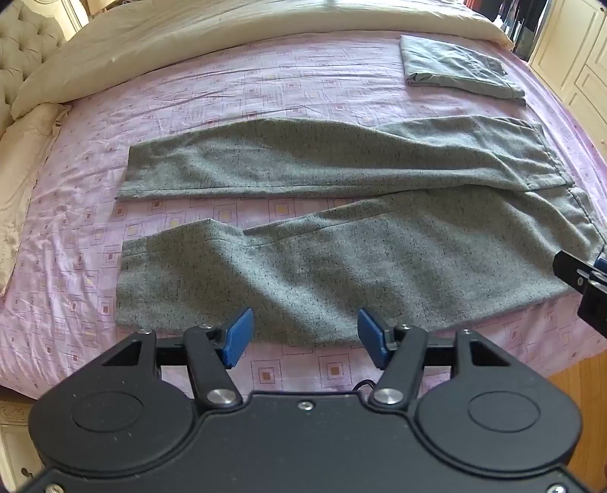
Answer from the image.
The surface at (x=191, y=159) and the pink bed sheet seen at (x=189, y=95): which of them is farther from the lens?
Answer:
The pink bed sheet seen at (x=189, y=95)
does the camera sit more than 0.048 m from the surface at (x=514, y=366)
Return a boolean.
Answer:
True
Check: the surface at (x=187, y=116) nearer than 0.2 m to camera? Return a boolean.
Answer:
False
